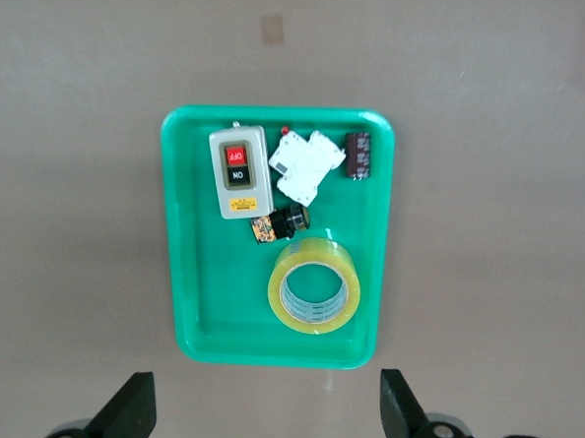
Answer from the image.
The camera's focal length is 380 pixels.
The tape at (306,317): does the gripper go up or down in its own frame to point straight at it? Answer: To aim directly at the tape at (306,317), the end effector must shift, in its own frame, down.
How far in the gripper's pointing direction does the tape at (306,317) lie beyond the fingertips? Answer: The approach depth from the fingertips to the tape at (306,317) is about 30.7 centimeters.
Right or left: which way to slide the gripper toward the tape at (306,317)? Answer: The tape at (306,317) lies to the gripper's right.
